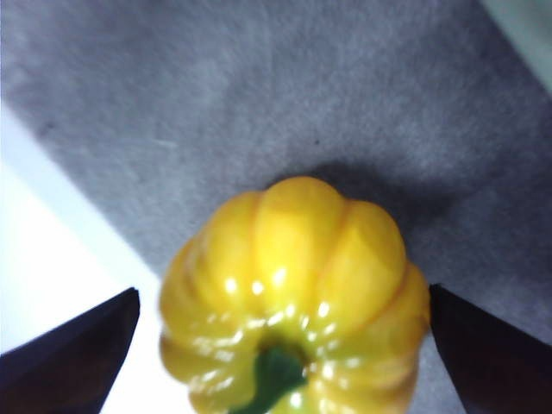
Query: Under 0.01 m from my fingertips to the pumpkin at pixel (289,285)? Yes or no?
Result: No.
